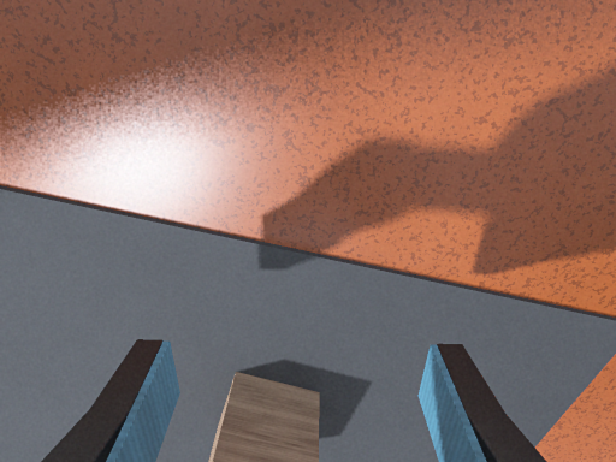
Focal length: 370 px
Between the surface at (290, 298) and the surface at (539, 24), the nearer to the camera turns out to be the surface at (539, 24).
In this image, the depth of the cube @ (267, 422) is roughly 7 inches.
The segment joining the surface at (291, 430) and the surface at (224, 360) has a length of 2 inches.
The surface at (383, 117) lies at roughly 5 inches from the camera.
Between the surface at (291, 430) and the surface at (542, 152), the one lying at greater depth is the surface at (291, 430).
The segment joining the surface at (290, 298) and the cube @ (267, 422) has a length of 2 inches.
